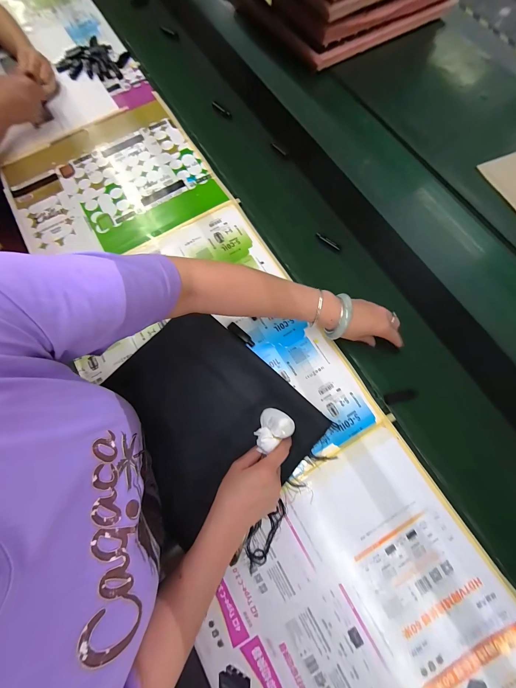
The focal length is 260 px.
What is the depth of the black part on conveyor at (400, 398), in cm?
43.5
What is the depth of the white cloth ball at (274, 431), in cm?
37.6
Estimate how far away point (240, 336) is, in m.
0.448
